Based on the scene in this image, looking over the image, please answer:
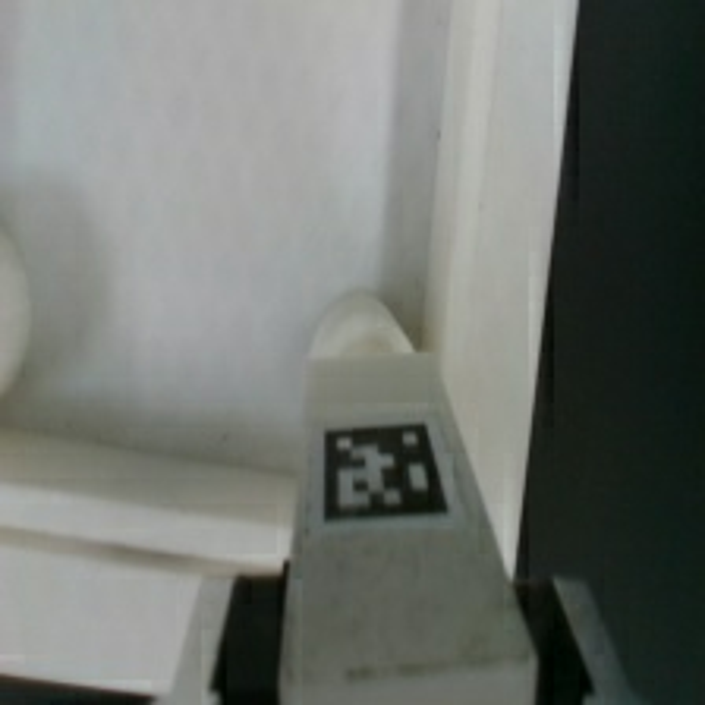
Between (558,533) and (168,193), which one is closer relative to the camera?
(168,193)

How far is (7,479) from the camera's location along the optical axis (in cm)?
12.9

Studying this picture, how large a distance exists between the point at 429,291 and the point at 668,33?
0.300 feet

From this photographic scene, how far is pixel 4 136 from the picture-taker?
0.141 m

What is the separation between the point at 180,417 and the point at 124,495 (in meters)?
0.024

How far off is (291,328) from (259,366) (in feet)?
0.039

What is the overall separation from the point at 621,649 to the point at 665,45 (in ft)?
0.388

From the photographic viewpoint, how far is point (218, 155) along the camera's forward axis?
0.147 meters

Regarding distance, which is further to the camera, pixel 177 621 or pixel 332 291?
pixel 332 291

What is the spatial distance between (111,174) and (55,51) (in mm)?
24

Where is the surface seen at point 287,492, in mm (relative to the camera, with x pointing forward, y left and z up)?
(150, 21, -25)

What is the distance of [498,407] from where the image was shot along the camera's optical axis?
13.8cm

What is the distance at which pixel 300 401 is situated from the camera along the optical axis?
15.7cm

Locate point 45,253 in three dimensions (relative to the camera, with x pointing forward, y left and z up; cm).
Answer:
(14.5, 9.1, 1.5)

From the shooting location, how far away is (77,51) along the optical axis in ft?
0.462

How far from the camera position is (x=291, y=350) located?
155mm

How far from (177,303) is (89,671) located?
0.201 ft

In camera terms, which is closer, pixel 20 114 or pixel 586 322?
pixel 20 114

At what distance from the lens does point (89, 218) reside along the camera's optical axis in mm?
145

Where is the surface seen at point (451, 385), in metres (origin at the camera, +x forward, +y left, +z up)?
(0.136, -0.026, -0.006)

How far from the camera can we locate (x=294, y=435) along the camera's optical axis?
6.21 inches
